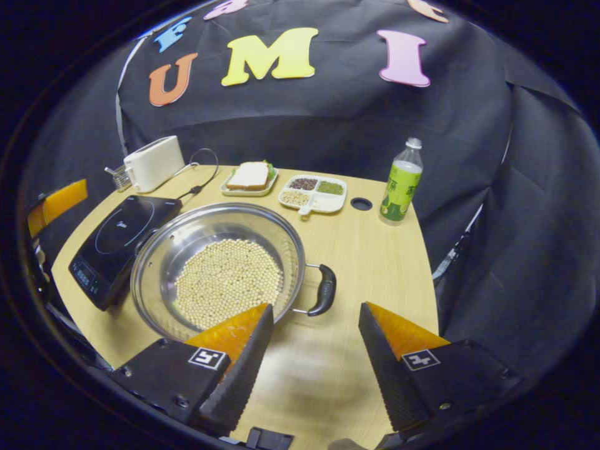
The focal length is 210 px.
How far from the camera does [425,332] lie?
8.2cm

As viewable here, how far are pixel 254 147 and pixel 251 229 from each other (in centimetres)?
52.4

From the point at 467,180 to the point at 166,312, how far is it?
96.9 cm

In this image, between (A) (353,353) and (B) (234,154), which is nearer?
(A) (353,353)

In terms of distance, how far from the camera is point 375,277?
314mm

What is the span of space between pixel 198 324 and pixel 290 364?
0.148 metres

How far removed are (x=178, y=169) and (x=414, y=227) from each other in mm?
839

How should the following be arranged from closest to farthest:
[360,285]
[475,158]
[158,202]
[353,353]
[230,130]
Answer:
1. [353,353]
2. [360,285]
3. [158,202]
4. [475,158]
5. [230,130]

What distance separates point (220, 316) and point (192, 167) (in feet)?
2.284

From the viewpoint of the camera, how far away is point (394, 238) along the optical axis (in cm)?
38.6

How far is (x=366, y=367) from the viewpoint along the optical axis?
192 mm

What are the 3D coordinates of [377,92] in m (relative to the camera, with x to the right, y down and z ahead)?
(0.235, -0.486, 0.474)

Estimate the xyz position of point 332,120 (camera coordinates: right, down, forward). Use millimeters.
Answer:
(101, -400, 590)

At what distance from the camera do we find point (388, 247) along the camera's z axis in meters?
0.368

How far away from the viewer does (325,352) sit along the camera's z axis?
21.8 cm

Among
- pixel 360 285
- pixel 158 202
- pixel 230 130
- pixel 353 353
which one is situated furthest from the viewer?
pixel 230 130

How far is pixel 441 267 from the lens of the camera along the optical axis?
0.978 m

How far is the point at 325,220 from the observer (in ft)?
1.437

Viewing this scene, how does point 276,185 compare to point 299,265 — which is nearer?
point 299,265

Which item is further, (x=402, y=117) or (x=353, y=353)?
(x=402, y=117)

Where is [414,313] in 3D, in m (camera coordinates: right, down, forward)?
(0.179, 0.159, 0.252)

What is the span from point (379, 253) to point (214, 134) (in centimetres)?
79.5

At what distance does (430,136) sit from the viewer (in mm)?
515
